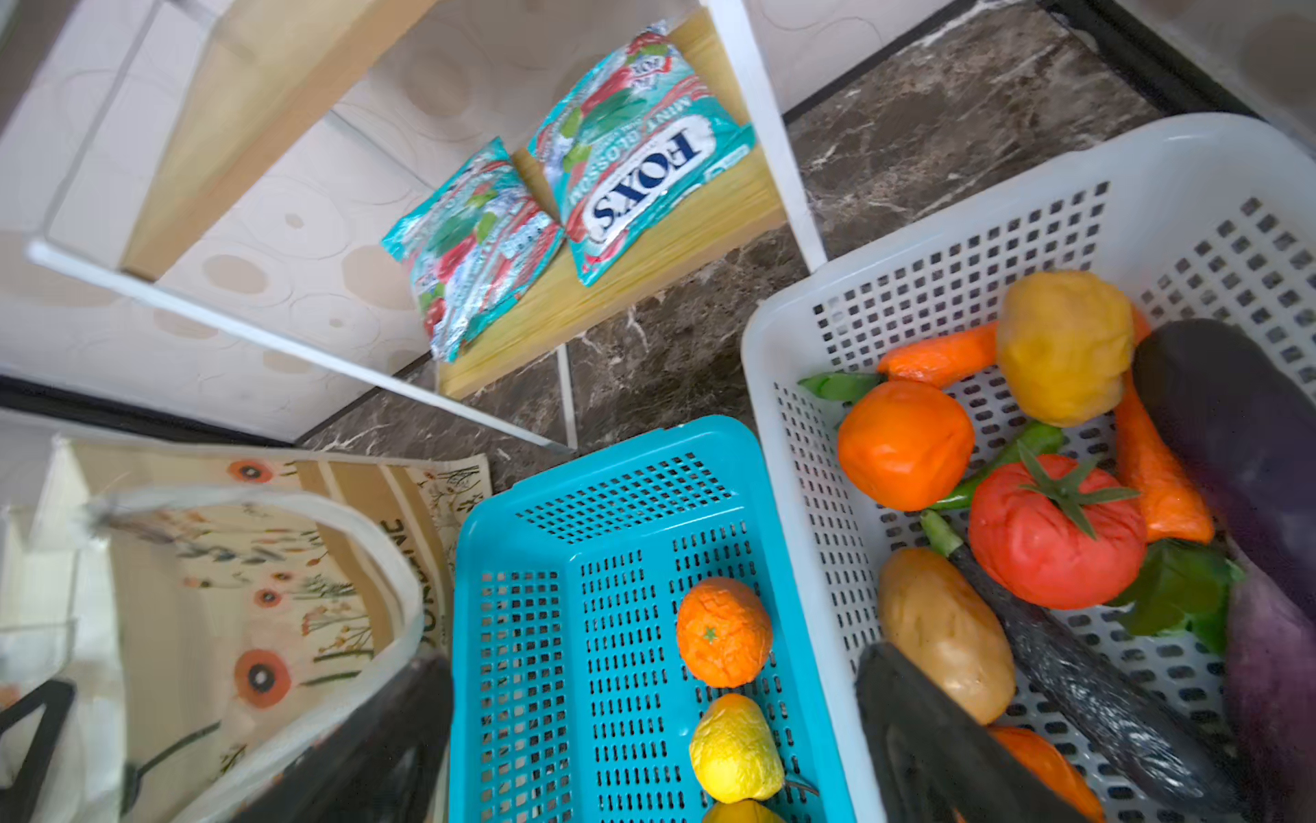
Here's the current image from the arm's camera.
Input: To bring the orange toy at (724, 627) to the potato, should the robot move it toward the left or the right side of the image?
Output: right
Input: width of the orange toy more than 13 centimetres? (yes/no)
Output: no
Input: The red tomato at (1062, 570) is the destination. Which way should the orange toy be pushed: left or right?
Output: right
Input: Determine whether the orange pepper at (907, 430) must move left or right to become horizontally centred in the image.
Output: left
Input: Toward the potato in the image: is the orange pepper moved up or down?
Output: down
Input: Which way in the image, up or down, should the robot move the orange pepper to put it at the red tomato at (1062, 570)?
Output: down
